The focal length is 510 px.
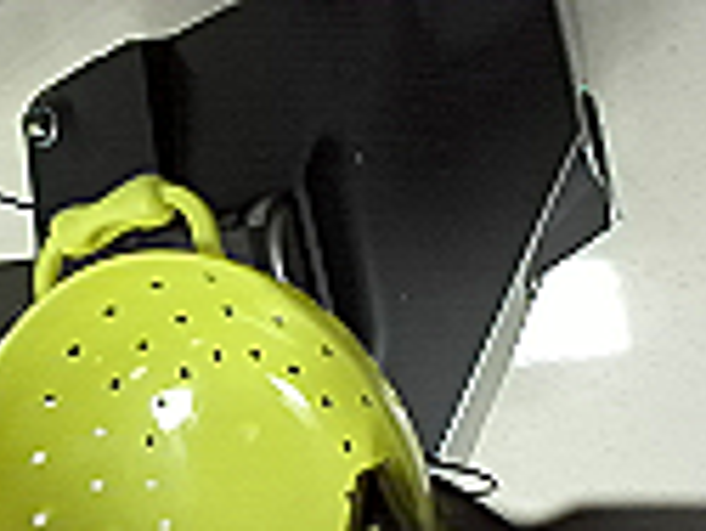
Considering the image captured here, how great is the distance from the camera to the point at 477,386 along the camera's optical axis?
42.4 centimetres

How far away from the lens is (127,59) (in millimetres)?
581

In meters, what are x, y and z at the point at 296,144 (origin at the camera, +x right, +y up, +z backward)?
(-0.058, 0.124, -0.519)

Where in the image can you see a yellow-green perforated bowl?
(172, 409)

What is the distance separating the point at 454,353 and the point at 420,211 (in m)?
0.120

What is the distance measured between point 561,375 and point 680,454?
166mm

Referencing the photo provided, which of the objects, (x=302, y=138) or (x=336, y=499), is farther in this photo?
(x=302, y=138)

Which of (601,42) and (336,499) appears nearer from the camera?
(336,499)

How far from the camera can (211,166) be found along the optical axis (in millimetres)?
581

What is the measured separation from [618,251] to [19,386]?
26.67 inches

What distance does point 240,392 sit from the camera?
14.9 cm

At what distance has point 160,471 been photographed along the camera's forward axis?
0.490ft

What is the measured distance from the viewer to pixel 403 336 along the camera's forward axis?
1.415 ft

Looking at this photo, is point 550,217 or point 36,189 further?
point 36,189

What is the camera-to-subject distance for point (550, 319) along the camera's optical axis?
2.271 ft

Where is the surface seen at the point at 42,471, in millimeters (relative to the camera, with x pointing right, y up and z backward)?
(-88, -58, -139)

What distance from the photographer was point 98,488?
144mm
